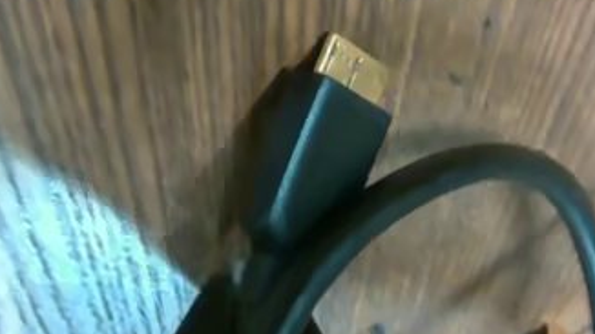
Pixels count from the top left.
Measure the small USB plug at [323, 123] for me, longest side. Best guess, 3.0 cm.
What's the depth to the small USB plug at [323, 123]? I'd say 7.6 cm.
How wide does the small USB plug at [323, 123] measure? Just about 1.7 cm.
